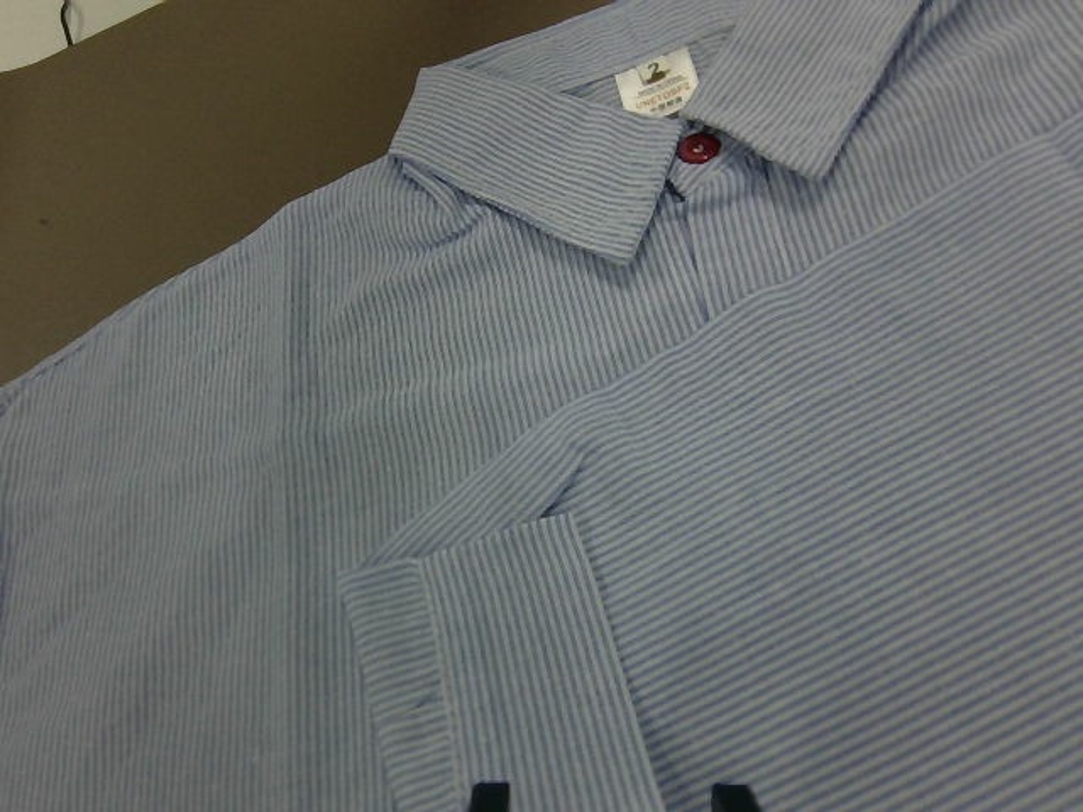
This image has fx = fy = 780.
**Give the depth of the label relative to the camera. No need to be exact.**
10 inches

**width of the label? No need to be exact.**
1 inch

